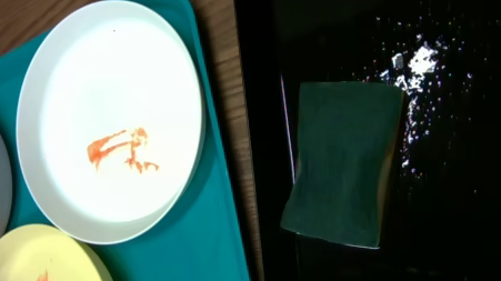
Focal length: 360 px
The sponge — real length? 3.6 in
How far is the sponge from me, looking through this camera? 7.9 in
Grasp planning: width of the sponge? 2.0 in
distance from camera to the black tray? 7.7 in
